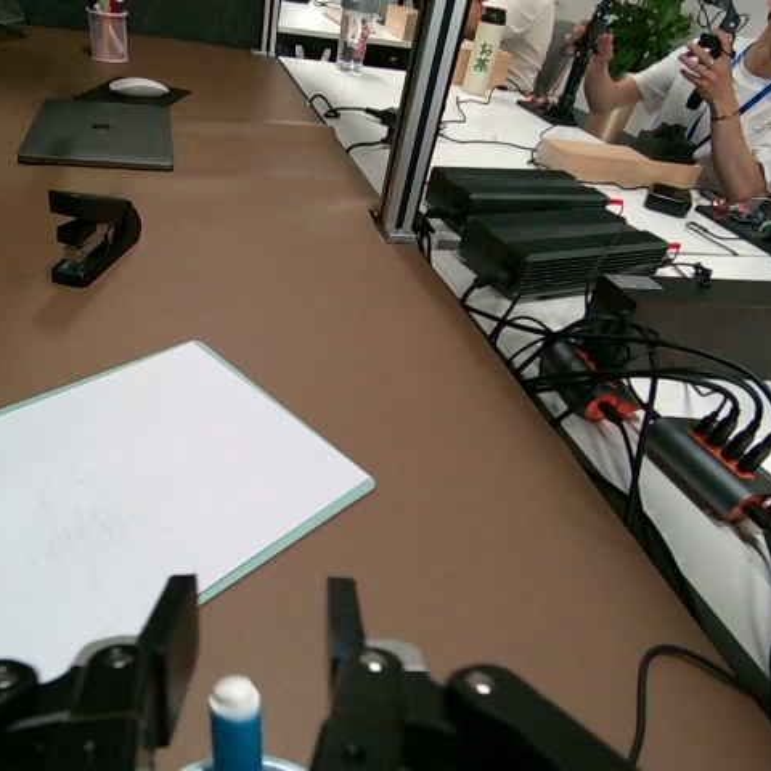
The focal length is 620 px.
What planar move lines the claw up with the blue marker near [236, 723], no forward motion, in metres? Use signs: + is right and up.
-0.009, -0.038
what's the forward distance to the blue marker near [236, 723] from the fingertips along the approach axis
[metres]
0.009
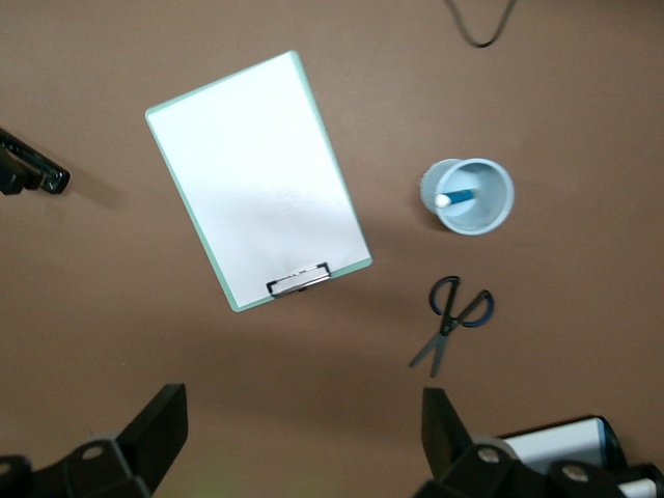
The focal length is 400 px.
What planar move lines the claw up with the blue marker near [457, 198], no forward motion, in metres? Use signs: + is right and up.
0.162, 0.085
what's the forward distance to the blue marker near [457, 198] from the fingertips along the approach axis
[metres]
0.333
